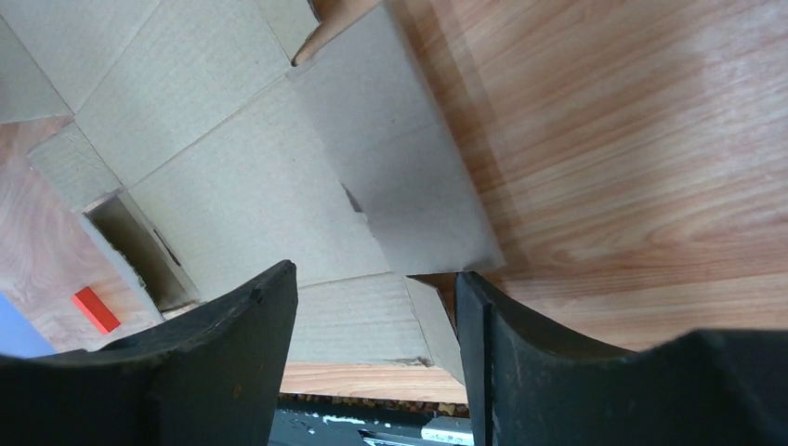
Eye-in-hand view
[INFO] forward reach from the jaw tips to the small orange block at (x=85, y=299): 10.7 cm
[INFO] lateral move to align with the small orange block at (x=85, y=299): 29.5 cm to the left
